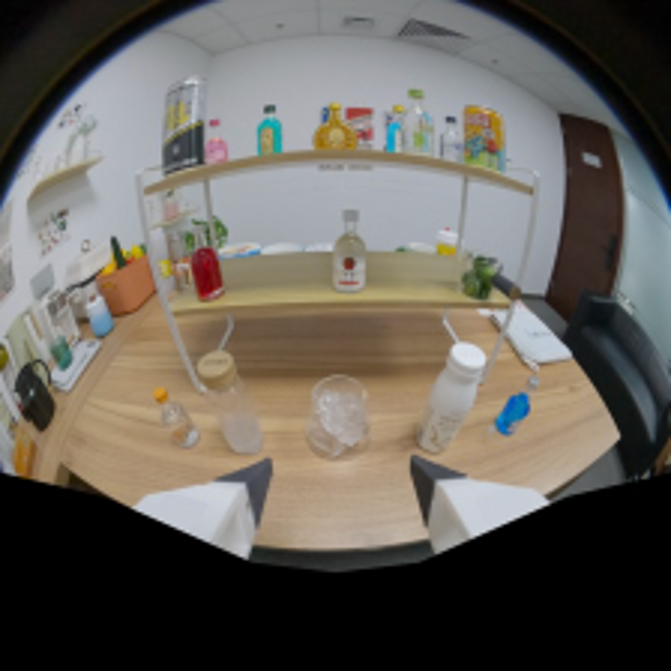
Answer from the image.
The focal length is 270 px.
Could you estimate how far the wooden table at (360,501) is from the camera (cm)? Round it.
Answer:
Estimated at 26 cm.
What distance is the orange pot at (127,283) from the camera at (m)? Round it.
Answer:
The orange pot at (127,283) sits about 0.57 m away.
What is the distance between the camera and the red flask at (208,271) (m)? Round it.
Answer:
Estimated at 0.29 m.
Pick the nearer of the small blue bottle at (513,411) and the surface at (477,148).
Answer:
the surface at (477,148)
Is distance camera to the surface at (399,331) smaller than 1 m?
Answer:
Yes.
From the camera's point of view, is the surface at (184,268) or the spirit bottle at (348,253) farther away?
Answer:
The more distant is the surface at (184,268).
